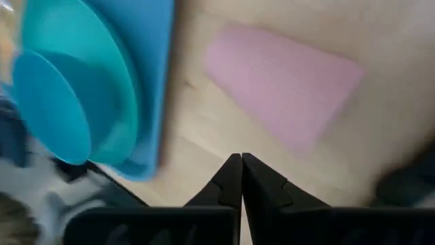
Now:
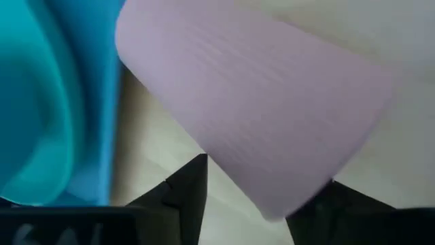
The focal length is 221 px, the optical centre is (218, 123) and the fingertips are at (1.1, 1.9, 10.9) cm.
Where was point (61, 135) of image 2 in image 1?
[128, 119]
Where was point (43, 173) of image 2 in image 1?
[113, 145]
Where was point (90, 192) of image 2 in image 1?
[142, 159]
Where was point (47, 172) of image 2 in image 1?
[116, 144]
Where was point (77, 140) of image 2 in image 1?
[139, 122]
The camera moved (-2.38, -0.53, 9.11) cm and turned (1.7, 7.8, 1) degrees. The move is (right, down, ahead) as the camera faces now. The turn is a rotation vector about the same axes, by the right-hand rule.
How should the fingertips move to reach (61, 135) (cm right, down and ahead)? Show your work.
Match in image 1: (128, 119)
Lens distortion: small
Without the rotation = (128, 119) rotated by (-1.7, -7.8, -1) degrees = (91, 127)
Parallax in x = 91 - 61 = 30 px
Pixels from centre = 91 - 218 = -127 px
Depth = (focal length * move right - pixels from centre * move ahead) / parallax = (221 * (-2.38) - (-127) * 9.11) / 30 = (-525.98 - (-1156.97)) / 30 = 630.99 / 30 = 21.0 cm
Right of the camera: about -15.1 cm
Down from the camera: about 1.2 cm
Offset = (right, down, depth) - fingertips = (-15.1, 1.2, 21.0) - (1.1, 1.9, 10.9) = (-16.2, -0.7, 10.1) cm
Between the fingers? no
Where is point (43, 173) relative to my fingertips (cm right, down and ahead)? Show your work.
Match in image 1: (113, 145)
Lens distortion: small, but there's too little parallax to triangulate reliably
Depth: about 22.9 cm
Right of the camera: about -18.4 cm
Down from the camera: about 5.3 cm
Offset = (right, down, depth) - fingertips = (-18.4, 5.3, 22.9) - (1.1, 1.9, 10.9) = (-19.5, 3.4, 12.0) cm
Between the fingers? no
